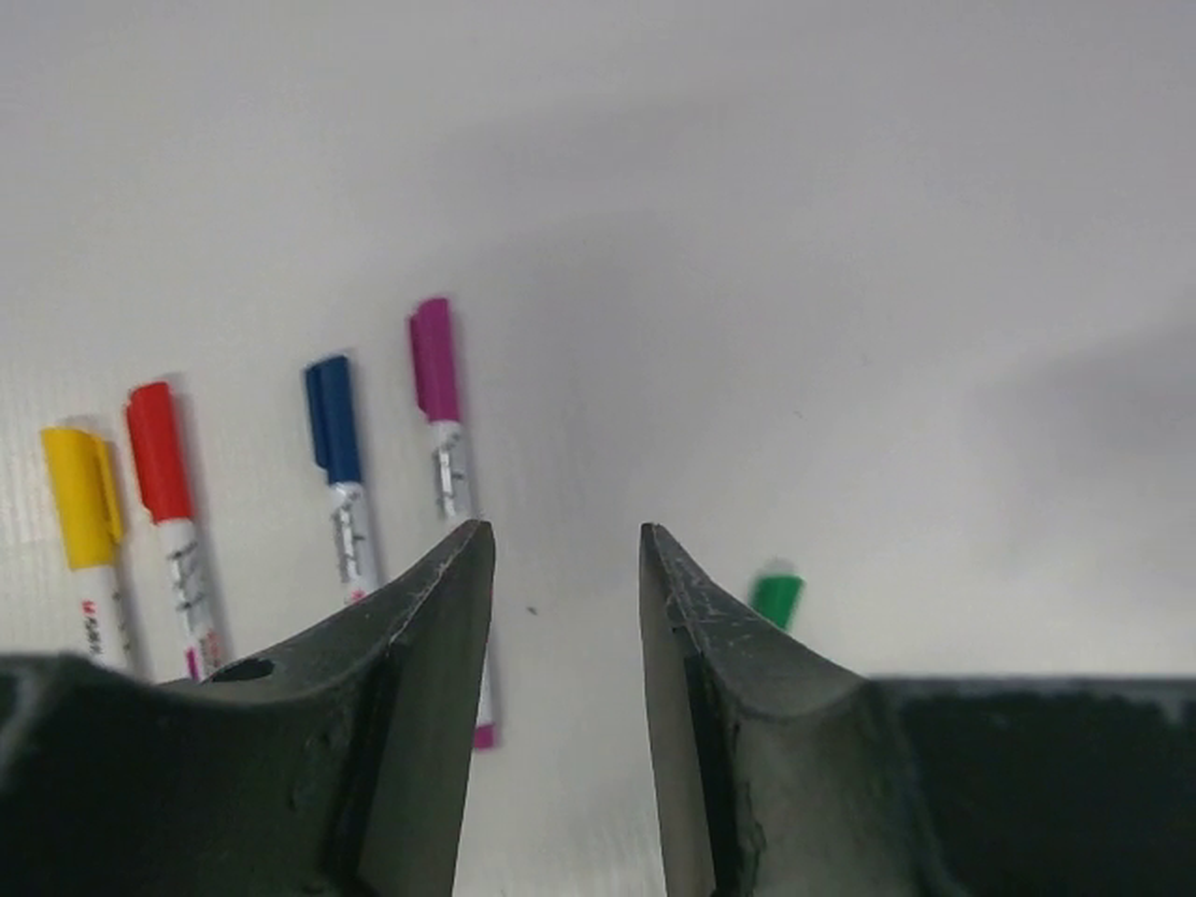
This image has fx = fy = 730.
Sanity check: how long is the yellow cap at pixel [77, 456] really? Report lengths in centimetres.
4.0
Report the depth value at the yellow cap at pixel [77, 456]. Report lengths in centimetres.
20.7
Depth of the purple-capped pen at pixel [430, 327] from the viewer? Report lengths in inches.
9.3
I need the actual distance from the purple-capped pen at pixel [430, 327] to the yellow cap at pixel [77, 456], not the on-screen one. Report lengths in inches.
4.2
